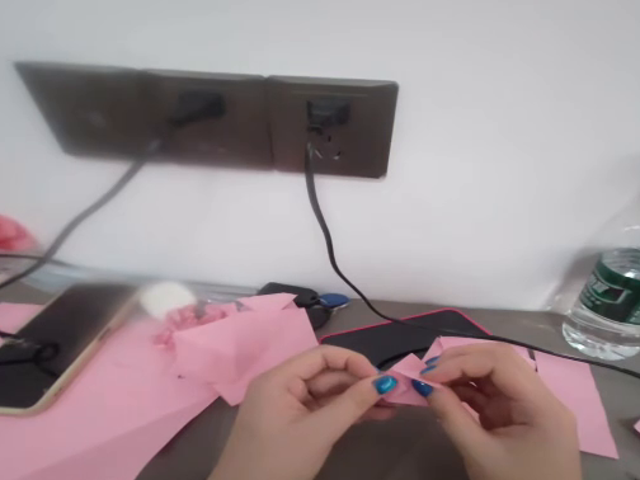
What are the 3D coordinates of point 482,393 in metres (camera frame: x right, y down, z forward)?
(0.102, 0.128, 0.235)

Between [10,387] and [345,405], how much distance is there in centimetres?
32.2

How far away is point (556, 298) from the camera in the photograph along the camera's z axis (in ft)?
1.21

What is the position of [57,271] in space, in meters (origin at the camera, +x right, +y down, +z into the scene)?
(-0.275, 0.045, 0.438)

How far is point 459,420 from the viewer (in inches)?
7.87

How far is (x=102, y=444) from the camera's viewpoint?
0.855 feet

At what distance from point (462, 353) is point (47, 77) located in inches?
14.07

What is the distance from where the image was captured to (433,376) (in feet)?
0.71

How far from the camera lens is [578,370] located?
30.4 centimetres

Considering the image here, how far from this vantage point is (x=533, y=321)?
372 millimetres

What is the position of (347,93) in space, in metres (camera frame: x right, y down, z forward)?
(0.018, -0.119, 0.249)

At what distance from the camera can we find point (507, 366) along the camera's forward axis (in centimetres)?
20.1

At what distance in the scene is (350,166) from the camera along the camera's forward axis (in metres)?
0.29

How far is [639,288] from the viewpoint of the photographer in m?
0.27
